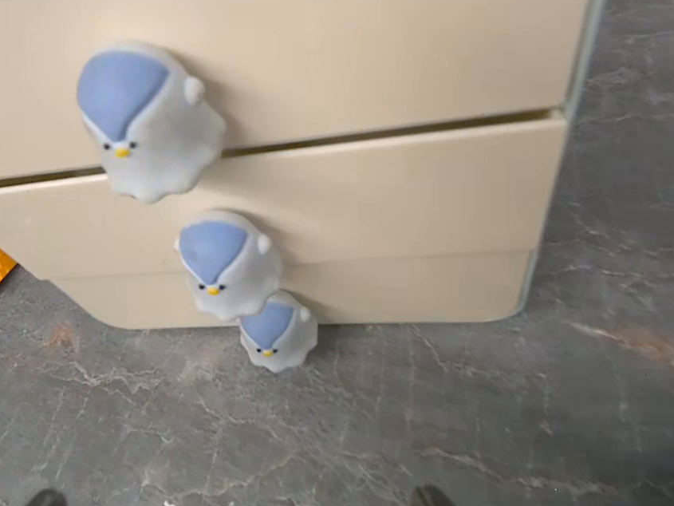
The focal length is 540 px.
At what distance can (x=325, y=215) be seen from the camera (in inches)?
6.09

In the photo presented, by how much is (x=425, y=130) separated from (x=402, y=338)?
0.108 meters

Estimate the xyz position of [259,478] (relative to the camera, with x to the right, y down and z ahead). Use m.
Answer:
(-0.031, 0.077, 0.204)

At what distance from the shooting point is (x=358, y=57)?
107 millimetres

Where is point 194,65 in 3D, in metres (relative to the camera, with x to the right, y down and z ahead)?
(-0.030, -0.037, 0.107)

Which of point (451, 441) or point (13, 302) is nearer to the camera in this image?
point (451, 441)

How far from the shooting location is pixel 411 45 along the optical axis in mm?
105

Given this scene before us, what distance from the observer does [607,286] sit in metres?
0.220

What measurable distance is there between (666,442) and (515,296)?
0.058 metres

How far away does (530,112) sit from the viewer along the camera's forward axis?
0.411 feet

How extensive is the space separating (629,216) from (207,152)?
0.182 meters

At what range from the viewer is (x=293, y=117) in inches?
4.73

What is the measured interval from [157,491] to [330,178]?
0.460 feet

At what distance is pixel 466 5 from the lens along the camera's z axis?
9.8 centimetres

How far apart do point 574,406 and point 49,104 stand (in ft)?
0.615

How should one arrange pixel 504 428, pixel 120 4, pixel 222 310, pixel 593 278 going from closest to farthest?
pixel 120 4 < pixel 222 310 < pixel 504 428 < pixel 593 278

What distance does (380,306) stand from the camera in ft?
0.685

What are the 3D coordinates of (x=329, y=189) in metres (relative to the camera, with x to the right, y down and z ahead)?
(-0.003, -0.016, 0.145)

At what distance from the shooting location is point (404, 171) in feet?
0.453

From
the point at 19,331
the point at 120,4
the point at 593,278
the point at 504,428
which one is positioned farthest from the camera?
the point at 19,331

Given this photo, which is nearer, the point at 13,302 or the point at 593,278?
the point at 593,278

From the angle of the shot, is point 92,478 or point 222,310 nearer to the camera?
point 222,310

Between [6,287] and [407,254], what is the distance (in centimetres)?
21.5
